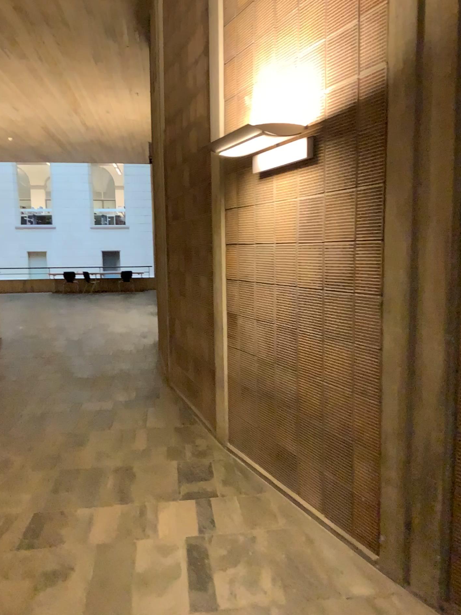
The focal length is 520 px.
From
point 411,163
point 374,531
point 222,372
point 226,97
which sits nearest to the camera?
point 411,163

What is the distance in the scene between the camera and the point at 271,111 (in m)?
3.11

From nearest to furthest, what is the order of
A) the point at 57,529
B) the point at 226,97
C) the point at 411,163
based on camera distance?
1. the point at 411,163
2. the point at 57,529
3. the point at 226,97

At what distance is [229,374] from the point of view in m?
3.96

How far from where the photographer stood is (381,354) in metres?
2.38

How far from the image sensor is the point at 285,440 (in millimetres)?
3232

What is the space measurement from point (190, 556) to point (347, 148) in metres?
2.15

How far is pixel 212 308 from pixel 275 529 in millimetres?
1880

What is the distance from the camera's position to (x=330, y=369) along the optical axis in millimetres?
2776

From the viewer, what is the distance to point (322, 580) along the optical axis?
7.89ft

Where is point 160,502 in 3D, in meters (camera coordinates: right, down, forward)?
(-0.42, 1.18, 3.16)

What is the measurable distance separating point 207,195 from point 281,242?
123 centimetres

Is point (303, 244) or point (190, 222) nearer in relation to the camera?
point (303, 244)

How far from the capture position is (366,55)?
2367 millimetres

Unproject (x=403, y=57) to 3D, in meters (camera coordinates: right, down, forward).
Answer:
(0.71, -1.03, 2.15)

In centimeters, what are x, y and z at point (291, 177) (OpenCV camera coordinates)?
(34, -74, 298)

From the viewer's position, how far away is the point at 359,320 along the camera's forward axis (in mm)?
2537

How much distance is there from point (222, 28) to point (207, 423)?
309 centimetres

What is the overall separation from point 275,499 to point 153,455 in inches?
43.1

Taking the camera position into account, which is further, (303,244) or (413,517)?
(303,244)

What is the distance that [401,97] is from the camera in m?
2.17

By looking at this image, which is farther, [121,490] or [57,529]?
[121,490]

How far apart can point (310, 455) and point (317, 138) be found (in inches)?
68.8
